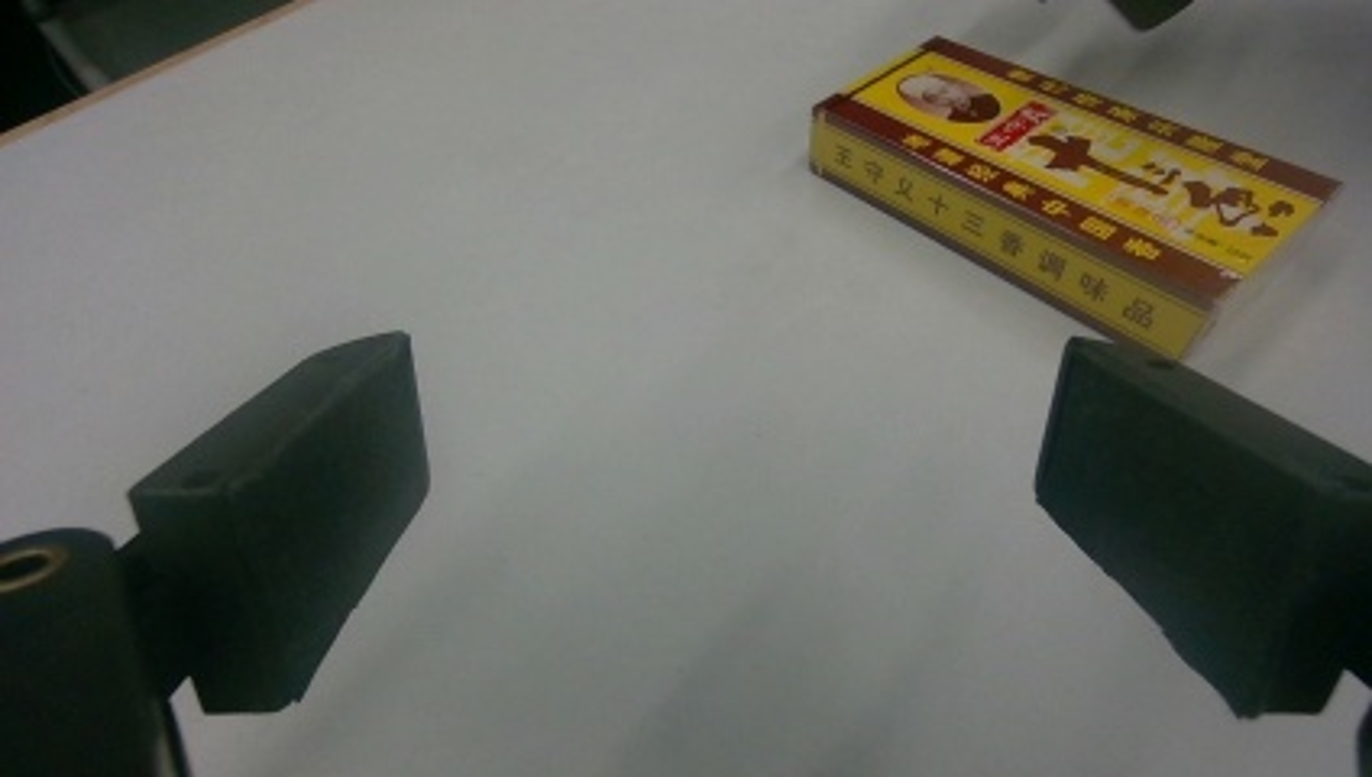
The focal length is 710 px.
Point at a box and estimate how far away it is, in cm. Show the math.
Location: (1121, 212)
Endpoints: (819, 106), (1258, 270)
Apparent size = sqrt((1258 - 819)^2 + (270 - 106)^2) = 469 px
Physical size: about 12.1 cm
Depth = focal length * physical size / apparent size = 710 * 12.1 / 469 = 18.3 cm
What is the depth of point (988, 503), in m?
0.152
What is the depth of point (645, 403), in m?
0.180
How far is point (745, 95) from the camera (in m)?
0.271
